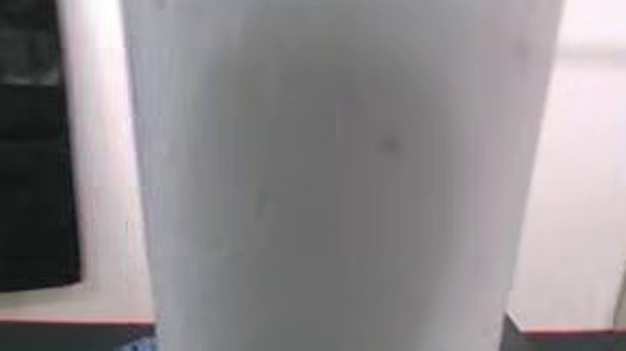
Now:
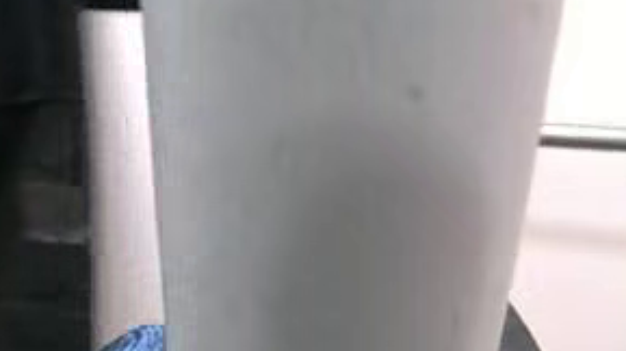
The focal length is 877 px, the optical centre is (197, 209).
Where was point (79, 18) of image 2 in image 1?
out of view
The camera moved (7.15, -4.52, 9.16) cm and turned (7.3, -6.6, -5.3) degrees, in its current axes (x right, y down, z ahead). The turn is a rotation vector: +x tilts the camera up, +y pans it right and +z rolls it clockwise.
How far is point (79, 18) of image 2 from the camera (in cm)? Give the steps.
Match in image 1: out of view, so can't triangulate
Depth by eye ≈ 75.2 cm
